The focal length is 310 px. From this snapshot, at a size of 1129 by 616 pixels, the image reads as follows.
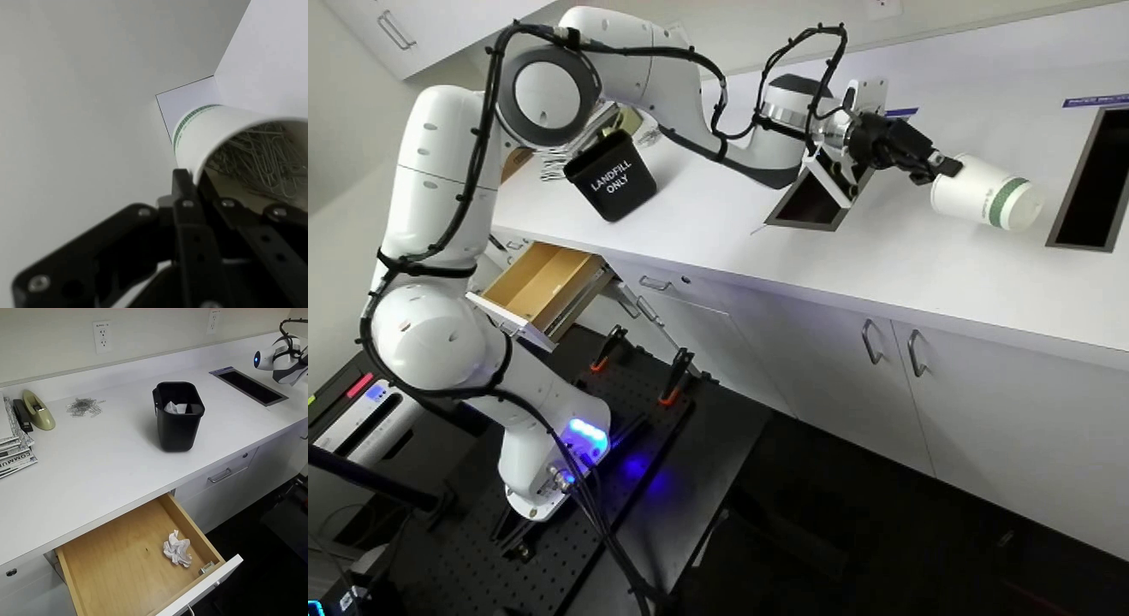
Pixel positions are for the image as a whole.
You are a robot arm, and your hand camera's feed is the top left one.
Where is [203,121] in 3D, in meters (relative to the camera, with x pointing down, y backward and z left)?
(-0.021, -0.201, -0.031)

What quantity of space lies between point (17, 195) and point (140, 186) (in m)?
0.220

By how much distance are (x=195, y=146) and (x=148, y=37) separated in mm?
421

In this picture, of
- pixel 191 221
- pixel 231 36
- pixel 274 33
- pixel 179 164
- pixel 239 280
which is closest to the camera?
pixel 239 280

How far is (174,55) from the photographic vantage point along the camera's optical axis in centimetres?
54.5

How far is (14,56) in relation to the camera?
55.0 cm

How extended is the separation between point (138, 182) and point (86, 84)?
7.75 inches

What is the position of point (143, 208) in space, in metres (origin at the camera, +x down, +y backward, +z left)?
(0.021, -0.122, 0.004)

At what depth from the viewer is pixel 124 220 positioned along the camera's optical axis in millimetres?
114

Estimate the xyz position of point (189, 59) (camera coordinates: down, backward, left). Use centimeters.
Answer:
(-16.3, -54.4, -5.9)

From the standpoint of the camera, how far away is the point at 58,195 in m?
0.543

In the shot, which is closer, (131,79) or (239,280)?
(239,280)

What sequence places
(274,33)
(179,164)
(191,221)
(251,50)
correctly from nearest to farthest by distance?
(191,221)
(179,164)
(274,33)
(251,50)

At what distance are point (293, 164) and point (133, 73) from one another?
0.391 meters

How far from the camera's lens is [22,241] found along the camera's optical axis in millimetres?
541

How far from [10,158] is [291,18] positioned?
0.480 meters

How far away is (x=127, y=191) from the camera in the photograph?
542 millimetres

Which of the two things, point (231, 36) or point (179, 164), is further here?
point (231, 36)

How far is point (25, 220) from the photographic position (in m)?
0.542

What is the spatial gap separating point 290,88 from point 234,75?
0.408ft

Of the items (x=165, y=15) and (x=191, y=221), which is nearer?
(x=191, y=221)

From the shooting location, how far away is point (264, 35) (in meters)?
0.293

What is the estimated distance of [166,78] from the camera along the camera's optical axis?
1.789 feet
